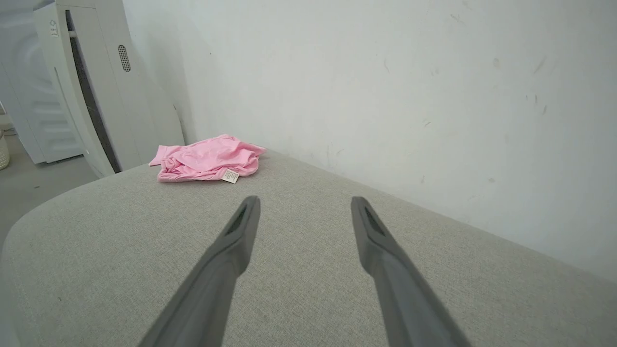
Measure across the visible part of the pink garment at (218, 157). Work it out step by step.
Physical span ≈ 21.0 cm
Edge pixels: (160, 165), (265, 151)
Span in pixels = √((265 - 160)² + (165 - 151)²) = 106 px
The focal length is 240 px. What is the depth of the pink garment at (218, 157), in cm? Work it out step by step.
Depth = focal length × physical span / span in pixels = 240 × 21.0 / 106 = 47.5 cm
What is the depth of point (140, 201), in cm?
38.4
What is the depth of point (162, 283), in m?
0.257
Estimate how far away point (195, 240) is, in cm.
30.5
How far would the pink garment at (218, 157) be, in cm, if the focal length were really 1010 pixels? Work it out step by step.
Depth = focal length × physical span / span in pixels = 1010 × 21.0 / 106 = 200.1 cm
